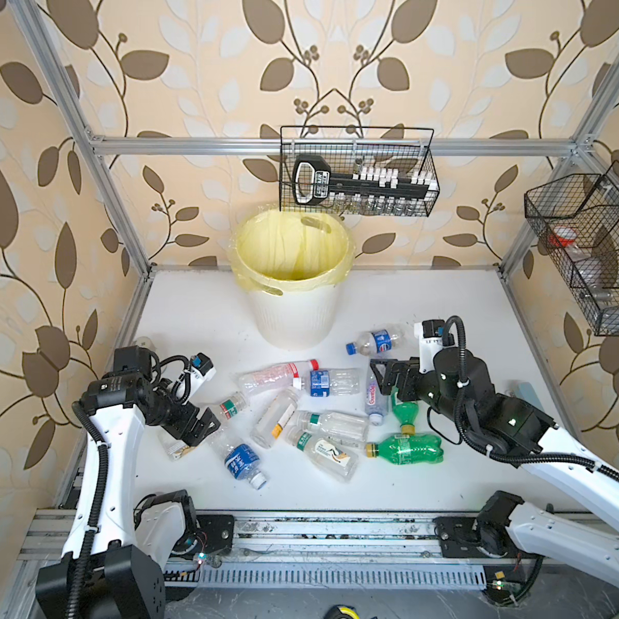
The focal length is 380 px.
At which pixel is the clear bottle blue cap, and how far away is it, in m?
(385, 340), 0.992 m
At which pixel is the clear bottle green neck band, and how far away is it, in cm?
(346, 430), 87.7 cm
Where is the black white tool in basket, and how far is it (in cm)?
(315, 183), 85.4 cm
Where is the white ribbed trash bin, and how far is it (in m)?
(303, 318), 0.924 m
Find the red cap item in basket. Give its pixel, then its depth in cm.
(564, 235), 81.7 cm
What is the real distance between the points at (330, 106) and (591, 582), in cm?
109.1
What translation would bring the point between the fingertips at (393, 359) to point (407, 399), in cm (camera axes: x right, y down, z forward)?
0.1, 5.6, -9.5
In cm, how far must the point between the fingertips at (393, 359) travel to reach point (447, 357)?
19.2
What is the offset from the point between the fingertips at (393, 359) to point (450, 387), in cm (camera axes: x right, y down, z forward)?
3.1, 1.1, -21.0
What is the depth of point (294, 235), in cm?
101.2
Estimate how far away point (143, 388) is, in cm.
55.1
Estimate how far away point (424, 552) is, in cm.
73.5
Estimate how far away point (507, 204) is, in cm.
107.2
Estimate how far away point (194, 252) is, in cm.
121.0
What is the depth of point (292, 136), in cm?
91.9
